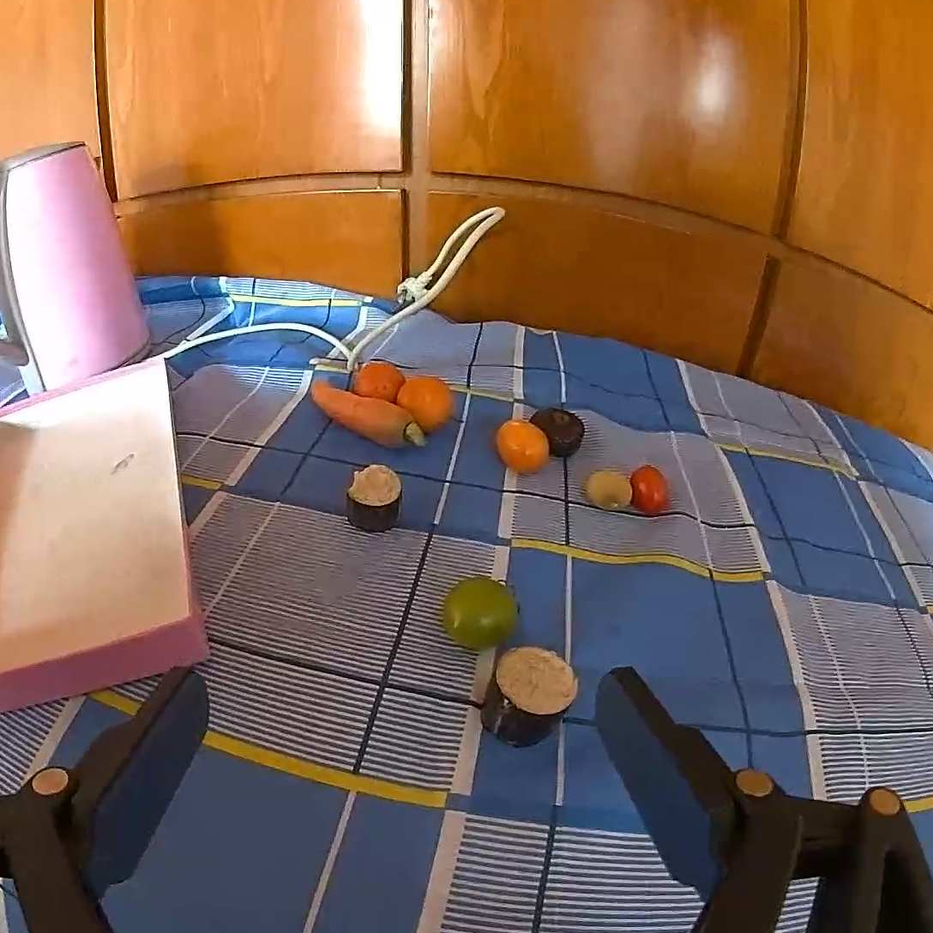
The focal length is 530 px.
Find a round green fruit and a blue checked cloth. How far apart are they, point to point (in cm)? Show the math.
Round green fruit: pixel (479, 613), depth ~ 22.5 cm
Blue checked cloth: pixel (755, 652), depth ~ 22.5 cm
Gap across the image ~ 15.5 cm
Depth gap = 22.5 - 22.5 = 0.0 cm
Straight-line distance = sqrt(gap across the image**2 + depth gap**2) = sqrt(15.5**2 + 0.0**2) = 15.5 cm
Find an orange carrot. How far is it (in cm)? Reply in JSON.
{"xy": [368, 416], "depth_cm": 34.9}
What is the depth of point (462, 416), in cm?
39.1
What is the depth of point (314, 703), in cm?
20.9
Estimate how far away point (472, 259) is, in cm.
48.7
